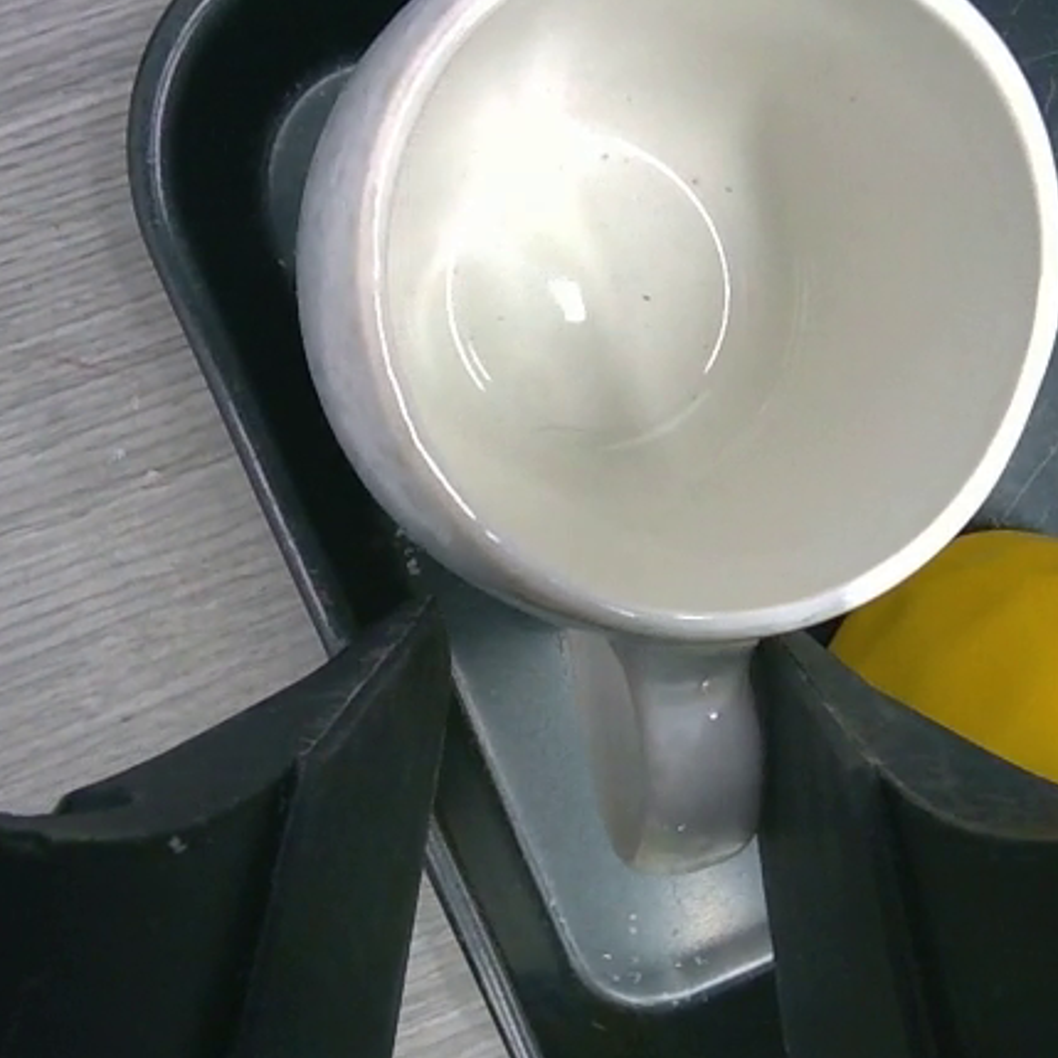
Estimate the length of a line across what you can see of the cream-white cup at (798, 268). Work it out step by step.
True span ≈ 8.5 cm
Opposite edges: (413, 533), (1035, 106)
Span in the image = √((1035 − 413)² + (533 − 106)²) = 754 px
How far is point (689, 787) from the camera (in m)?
0.128
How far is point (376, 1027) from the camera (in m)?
0.102
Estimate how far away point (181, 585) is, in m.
0.180
